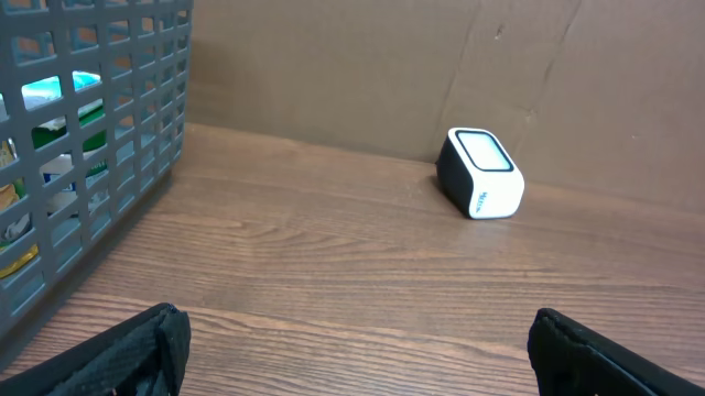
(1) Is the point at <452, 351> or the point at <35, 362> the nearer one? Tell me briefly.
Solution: The nearer one is the point at <35, 362>.
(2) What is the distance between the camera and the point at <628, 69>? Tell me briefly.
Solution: I'd say 55.6 cm.
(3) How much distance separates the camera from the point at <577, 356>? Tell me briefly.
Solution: 7.6 cm.
